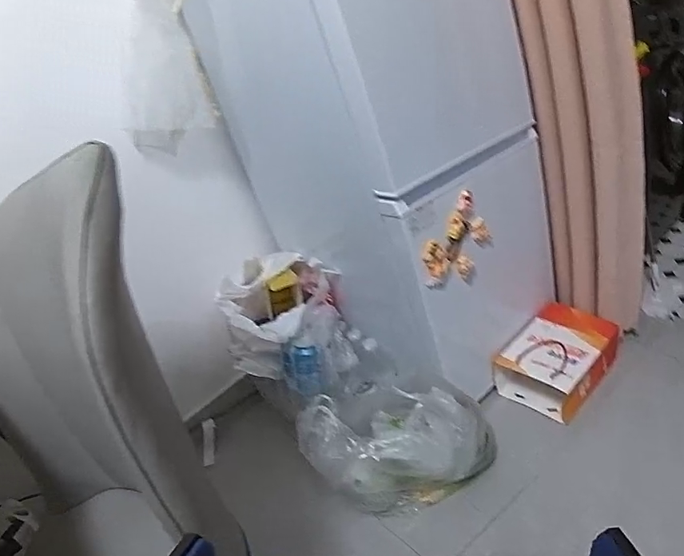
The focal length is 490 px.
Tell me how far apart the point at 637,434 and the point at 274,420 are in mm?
934

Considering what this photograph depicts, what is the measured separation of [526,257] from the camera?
3.572 ft

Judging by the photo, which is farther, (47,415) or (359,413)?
(359,413)

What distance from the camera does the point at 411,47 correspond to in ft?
2.485

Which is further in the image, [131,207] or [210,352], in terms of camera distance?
[210,352]

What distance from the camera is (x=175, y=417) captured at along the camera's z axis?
0.475 metres

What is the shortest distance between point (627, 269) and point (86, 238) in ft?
3.540

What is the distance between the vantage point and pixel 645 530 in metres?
0.699

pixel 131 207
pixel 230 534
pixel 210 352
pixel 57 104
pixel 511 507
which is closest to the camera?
pixel 230 534

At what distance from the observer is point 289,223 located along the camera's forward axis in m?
1.183

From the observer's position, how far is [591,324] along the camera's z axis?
1083 mm

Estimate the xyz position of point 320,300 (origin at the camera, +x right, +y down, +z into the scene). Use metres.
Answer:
(-0.048, 0.052, 1.132)

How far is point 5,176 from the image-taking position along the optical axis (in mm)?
904

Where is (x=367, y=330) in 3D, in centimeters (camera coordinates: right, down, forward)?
(5.9, 12.3, 115.4)

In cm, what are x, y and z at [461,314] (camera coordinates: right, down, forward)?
(24.4, 7.1, 98.8)

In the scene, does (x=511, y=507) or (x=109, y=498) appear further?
(x=511, y=507)

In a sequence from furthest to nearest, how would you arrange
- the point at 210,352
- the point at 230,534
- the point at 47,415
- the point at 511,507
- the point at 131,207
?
the point at 210,352
the point at 131,207
the point at 511,507
the point at 47,415
the point at 230,534

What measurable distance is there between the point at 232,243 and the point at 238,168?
198mm

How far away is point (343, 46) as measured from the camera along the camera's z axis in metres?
0.702

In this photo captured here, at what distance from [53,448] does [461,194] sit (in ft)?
2.715

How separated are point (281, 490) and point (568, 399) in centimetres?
70.1

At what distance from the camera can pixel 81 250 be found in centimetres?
38.3

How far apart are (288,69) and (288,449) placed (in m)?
0.892
